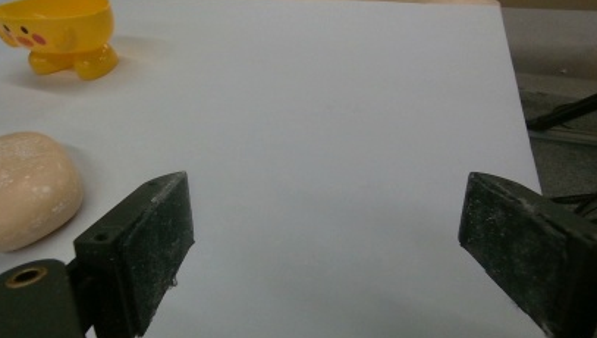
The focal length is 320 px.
[request] What's the range from the camera to the bowl? If it isn't there, say 'None'.
[reply] Approximately 25.8 centimeters.
[request] Determine whether point (436, 260) is located at a distance greater than 10 centimeters from the camera. Write 1 for yes and 0 for no.
[reply] 1
[request] Find the roll. Give the pixel, then the depth in cm. If it isn't there, say 'None'.
[reply] (27, 188), 15.8 centimeters
[request] Give me the range from the camera to point (339, 232).
[reply] Approximately 14.9 centimeters.
